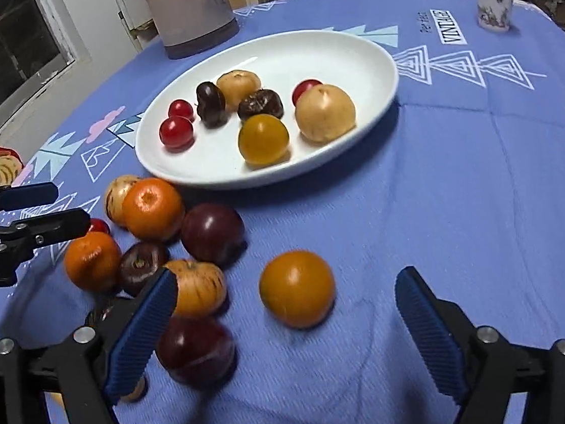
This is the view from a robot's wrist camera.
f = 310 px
> If you ran a tape measure from the lens to each object, which of the yellow-orange fruit at column 296, row 289 or the paper cup would give the larger reading?
a: the paper cup b: the yellow-orange fruit
a
> To focus on the yellow-orange fruit at column 296, row 289 instead of the paper cup, should a photographer set the lens farther or nearer?
a: nearer b: farther
a
> Would the centre of the photo get closer to the white plate at column 371, row 69 if the white plate at column 371, row 69 were nudged slightly rightward?
a: no b: yes
a
> If I put my fingers on the right side of the paper cup, from the camera's view, are they between the paper cup and the yellow-orange fruit at column 296, row 289?
a: yes b: no
b
> Suppose the left side of the image were blacked out. Would the paper cup be hidden?
a: no b: yes
a
